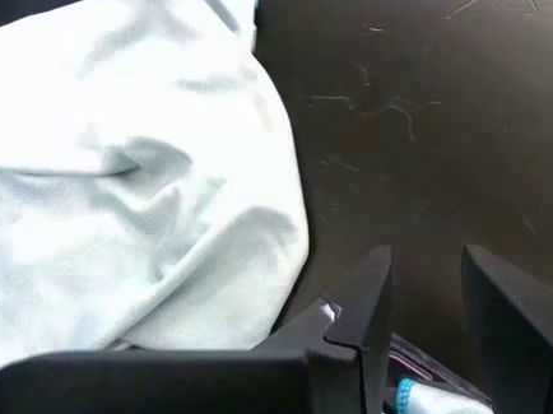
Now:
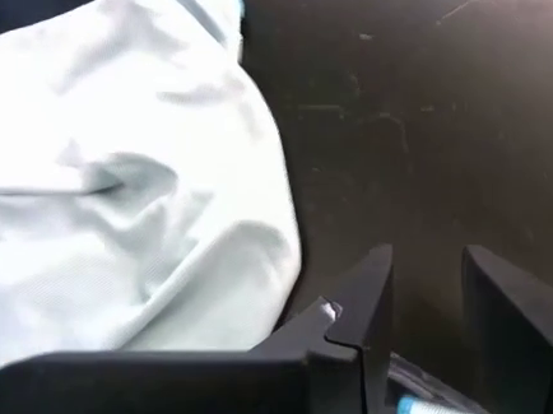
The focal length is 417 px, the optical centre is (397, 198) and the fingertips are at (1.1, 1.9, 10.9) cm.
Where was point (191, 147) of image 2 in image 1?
[205, 133]
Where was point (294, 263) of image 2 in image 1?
[303, 247]
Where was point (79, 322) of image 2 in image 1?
[96, 299]
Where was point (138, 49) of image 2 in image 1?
[156, 36]
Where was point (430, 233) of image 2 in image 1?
[433, 224]
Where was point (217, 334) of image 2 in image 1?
[226, 314]
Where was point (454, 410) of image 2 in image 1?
[452, 393]
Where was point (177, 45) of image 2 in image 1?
[193, 33]
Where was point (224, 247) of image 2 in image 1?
[236, 231]
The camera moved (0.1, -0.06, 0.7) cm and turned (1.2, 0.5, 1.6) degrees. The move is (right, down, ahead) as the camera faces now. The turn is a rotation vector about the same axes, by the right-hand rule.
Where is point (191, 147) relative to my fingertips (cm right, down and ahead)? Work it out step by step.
Same point in image 1: (205, 133)
Lens distortion: small
Corrected for the turn = (205, 133) rotated by (-1.2, -0.5, -1.6) degrees = (200, 147)
Parallax in x = 200 − 191 = 9 px, too small to triangulate
Depth ≈ 20.6 cm
Right of the camera = (x − centre x) × depth / focal length = (191 − 397) × 20.6 / 417 = -10.2 cm
Down from the camera = (y − centre y) × depth / focal length = (147 − 198) × 20.6 / 417 = -2.5 cm
Offset = (right, down, depth) − fingertips = (-10.2, -2.5, 20.6) − (1.1, 1.9, 10.9) = (-11.3, -4.4, 9.7) cm
Between the fingers? no
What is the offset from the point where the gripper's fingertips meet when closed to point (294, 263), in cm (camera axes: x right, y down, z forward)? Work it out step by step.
Same point in image 1: (303, 247)
Lens distortion: small
Corrected for the turn = (303, 247) rotated by (-1.2, -0.5, -1.6) degrees = (300, 259)
Parallax in x = 300 − 294 = 6 px, too small to triangulate
Depth ≈ 19.9 cm
Right of the camera = (x − centre x) × depth / focal length = (294 − 397) × 19.9 / 417 = -4.9 cm
Down from the camera = (y − centre y) × depth / focal length = (263 − 198) × 19.9 / 417 = 3.1 cm
Offset = (right, down, depth) − fingertips = (-4.9, 3.1, 19.9) − (1.1, 1.9, 10.9) = (-6.0, 1.2, 9.0) cm
Between the fingers? no
